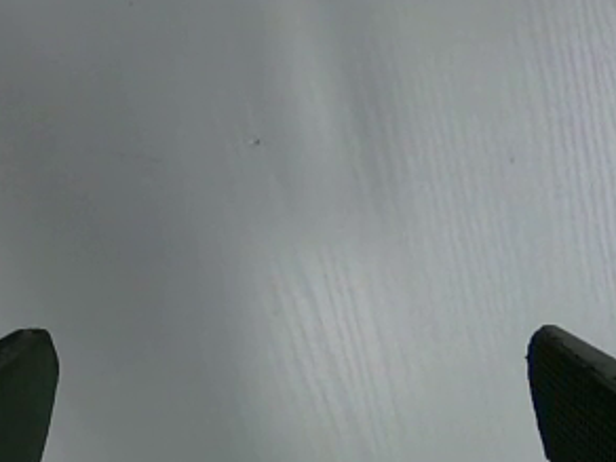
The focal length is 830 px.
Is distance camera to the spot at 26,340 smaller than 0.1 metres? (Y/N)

N

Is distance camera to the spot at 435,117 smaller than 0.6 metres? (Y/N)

Y

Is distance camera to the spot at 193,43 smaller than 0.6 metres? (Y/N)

Y

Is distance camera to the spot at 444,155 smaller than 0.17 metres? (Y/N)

N

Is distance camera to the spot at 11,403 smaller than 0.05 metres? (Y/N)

N

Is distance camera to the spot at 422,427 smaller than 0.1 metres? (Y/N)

N

